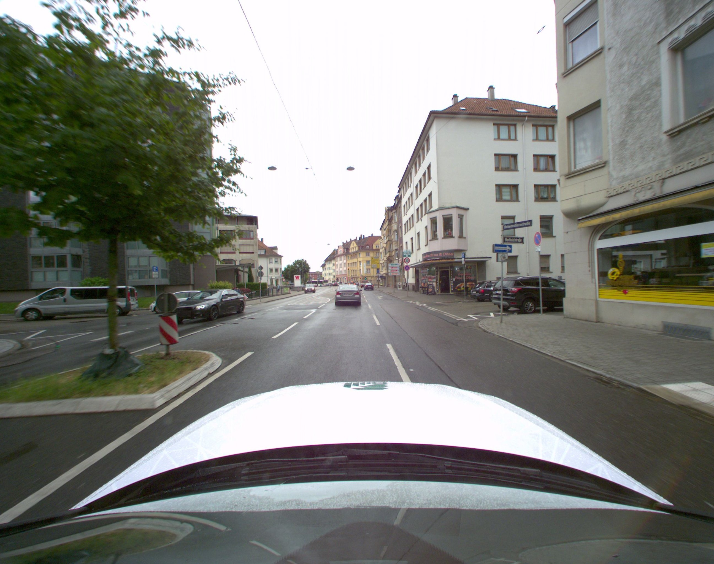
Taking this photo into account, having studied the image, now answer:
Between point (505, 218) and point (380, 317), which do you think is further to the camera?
point (505, 218)

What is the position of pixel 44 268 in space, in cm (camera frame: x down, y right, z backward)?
(-94, -2505, -2107)

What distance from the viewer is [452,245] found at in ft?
75.3

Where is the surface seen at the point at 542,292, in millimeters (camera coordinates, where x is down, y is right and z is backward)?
(528, 8158, -12082)

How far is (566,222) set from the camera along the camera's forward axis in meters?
9.29

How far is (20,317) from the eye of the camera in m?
16.4

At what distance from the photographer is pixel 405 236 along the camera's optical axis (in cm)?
3977

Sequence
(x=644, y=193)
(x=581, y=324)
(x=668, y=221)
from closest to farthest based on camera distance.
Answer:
(x=644, y=193)
(x=581, y=324)
(x=668, y=221)

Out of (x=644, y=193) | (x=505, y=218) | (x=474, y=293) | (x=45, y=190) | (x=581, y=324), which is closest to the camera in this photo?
(x=45, y=190)

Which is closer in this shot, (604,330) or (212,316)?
(604,330)

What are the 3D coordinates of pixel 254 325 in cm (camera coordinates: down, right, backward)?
(165, -395, -980)

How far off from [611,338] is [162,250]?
990cm

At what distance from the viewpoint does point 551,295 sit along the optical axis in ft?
39.9

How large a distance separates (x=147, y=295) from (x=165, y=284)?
169 cm

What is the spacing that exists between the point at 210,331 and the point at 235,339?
220cm

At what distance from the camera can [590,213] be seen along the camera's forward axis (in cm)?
805

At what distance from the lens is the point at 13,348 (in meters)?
7.89

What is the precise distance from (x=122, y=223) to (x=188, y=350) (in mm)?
2674

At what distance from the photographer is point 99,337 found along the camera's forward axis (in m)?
9.23

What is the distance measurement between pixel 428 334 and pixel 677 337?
5.33 meters

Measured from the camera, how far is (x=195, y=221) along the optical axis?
459 cm

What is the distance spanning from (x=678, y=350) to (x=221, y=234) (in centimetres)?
903

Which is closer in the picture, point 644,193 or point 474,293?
point 644,193
